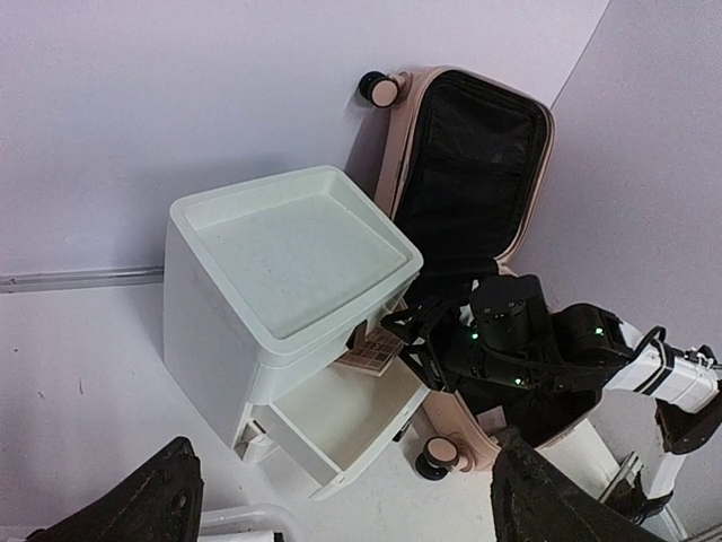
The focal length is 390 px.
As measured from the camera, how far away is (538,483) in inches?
2.72

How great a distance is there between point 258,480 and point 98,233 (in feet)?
1.517

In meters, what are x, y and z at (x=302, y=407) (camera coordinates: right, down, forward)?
(-0.061, 0.176, 0.456)

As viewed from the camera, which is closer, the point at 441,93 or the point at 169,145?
the point at 169,145

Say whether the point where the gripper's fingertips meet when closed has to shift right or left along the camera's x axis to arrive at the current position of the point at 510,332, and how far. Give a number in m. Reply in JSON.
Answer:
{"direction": "right", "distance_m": 0.144}

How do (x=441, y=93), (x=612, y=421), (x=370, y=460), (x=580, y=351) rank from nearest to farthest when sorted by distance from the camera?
(x=580, y=351), (x=370, y=460), (x=441, y=93), (x=612, y=421)

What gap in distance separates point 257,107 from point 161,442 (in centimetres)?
49.9

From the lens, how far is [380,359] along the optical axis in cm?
45.2

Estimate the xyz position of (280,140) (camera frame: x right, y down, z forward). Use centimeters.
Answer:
(-11.9, -20.6, 61.1)

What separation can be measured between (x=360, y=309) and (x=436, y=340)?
0.306 feet

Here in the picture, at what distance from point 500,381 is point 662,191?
0.633 meters

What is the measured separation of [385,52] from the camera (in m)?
0.571

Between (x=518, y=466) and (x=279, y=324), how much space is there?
0.936ft

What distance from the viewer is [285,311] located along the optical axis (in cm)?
35.9

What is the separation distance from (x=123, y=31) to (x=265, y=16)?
0.192 metres

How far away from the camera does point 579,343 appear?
12.56 inches

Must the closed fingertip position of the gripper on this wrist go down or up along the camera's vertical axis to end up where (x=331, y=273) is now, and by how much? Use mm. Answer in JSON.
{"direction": "up", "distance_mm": 43}

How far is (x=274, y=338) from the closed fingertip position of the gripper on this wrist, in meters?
0.234

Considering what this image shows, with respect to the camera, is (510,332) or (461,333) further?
(461,333)

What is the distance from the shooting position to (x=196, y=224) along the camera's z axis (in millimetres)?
384

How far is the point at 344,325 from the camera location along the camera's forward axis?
377mm

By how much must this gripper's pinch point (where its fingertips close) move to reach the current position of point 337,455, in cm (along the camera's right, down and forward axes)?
(-1.6, 17.5, 33.0)

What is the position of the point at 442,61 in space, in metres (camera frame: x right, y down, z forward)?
(0.167, -0.374, 0.629)

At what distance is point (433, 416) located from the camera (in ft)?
1.848

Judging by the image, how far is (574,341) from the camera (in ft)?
1.061

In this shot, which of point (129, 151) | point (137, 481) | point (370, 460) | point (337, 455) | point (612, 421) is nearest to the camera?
point (137, 481)

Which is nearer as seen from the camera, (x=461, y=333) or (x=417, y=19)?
(x=461, y=333)
